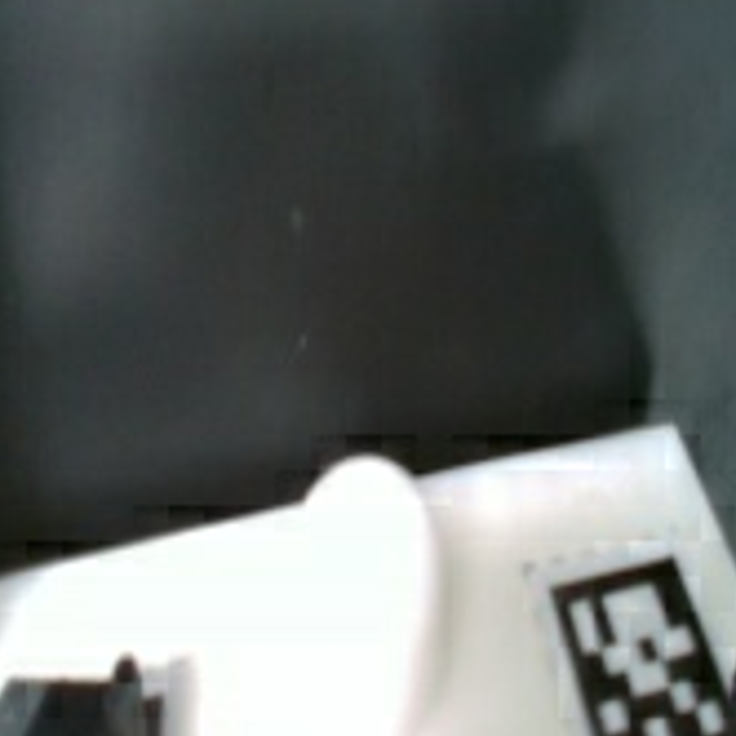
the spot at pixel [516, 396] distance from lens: 4.5 in
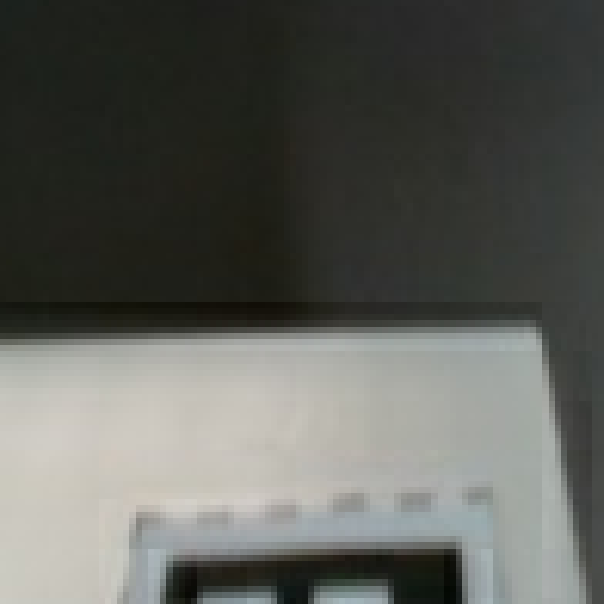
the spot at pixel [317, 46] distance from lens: 4.4 in
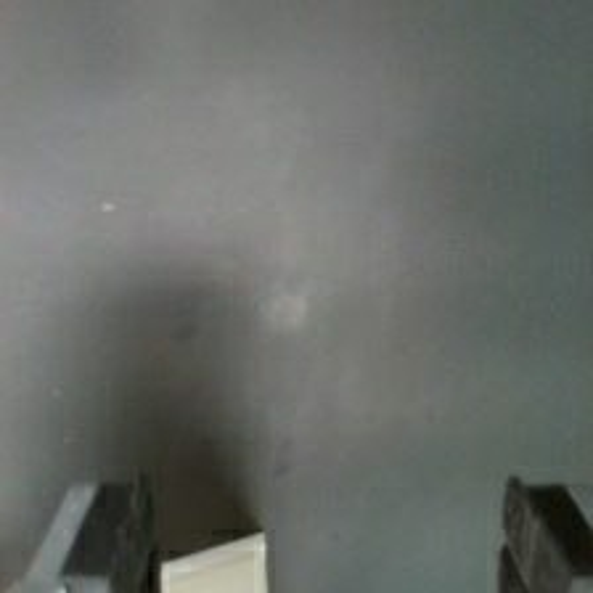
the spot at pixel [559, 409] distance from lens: 7.6 in
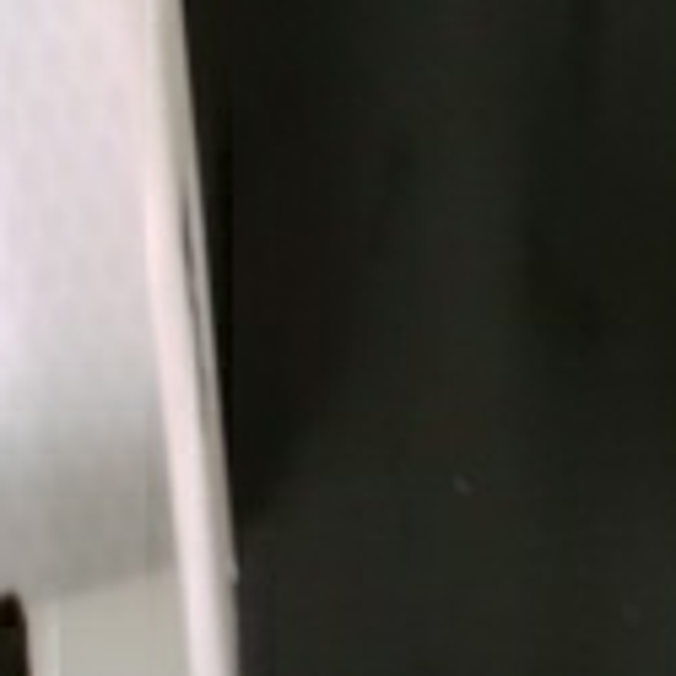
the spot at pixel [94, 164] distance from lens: 6.0 in
